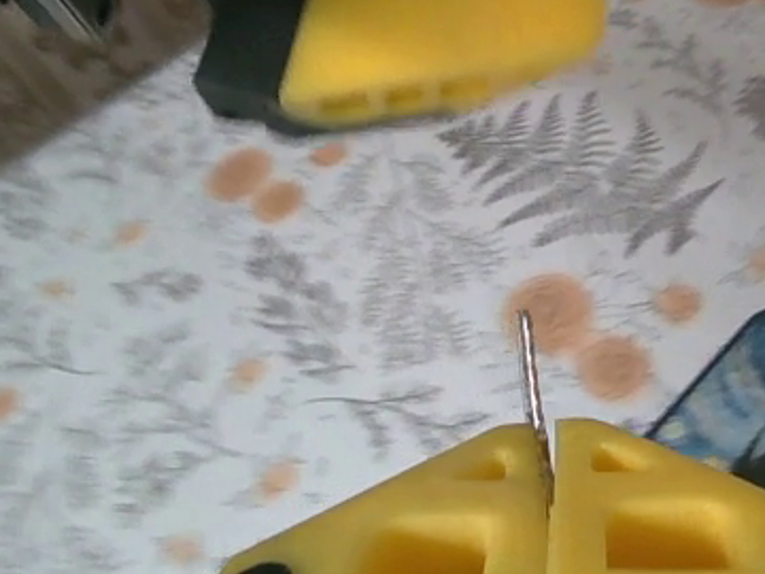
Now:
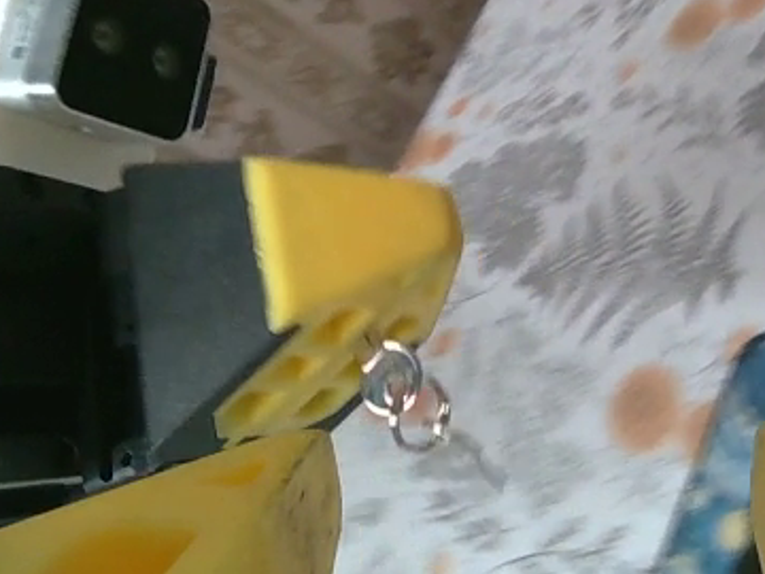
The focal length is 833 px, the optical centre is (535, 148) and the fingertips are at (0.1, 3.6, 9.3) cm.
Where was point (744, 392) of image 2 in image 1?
[748, 352]
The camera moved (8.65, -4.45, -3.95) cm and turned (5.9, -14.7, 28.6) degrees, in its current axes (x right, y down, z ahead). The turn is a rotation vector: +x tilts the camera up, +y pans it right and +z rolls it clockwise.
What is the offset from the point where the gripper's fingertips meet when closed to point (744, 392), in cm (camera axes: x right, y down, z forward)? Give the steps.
In image 1: (748, 352)
Lens distortion: small
Corrected for the turn = (748, 352) rotated by (-5.9, 14.7, -28.6) degrees = (1108, 268)
Parallax in x = 1108 − 744 = 364 px
Pixels from centre = 1108 − 535 = 573 px
Depth = (focal length × move right − pixels from centre × move ahead) ÷ parallax = (833 × 8.65 − 573 × (-3.95)) ÷ 364 = (7205.45 − (-2263.35)) ÷ 364 = 9468.8 ÷ 364 = 26.0 cm
Right of the camera = (x − centre x) × depth ÷ focal length = (744 − 535) × 26.0 ÷ 833 = 6.5 cm
Down from the camera = (y − centre y) × depth ÷ focal length = (392 − 148) × 26.0 ÷ 833 = 7.6 cm
From the fingertips = (right, down, depth) − fingertips = (6.5, 7.6, 26.0) − (0.1, 3.6, 9.3) = (6.4, 4.0, 16.7) cm
Between the fingers? no
